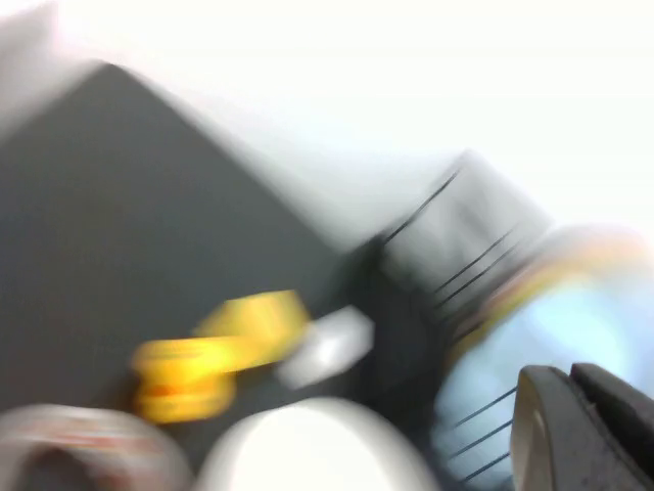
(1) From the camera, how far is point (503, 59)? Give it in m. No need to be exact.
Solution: 0.63m from the camera.
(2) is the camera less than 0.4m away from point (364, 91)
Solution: nope
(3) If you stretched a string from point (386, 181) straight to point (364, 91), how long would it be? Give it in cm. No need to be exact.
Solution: 11cm
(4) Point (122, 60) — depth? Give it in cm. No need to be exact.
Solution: Its depth is about 64cm.
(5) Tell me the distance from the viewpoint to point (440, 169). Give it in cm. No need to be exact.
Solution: Around 69cm.
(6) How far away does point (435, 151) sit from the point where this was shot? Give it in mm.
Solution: 678mm or so.
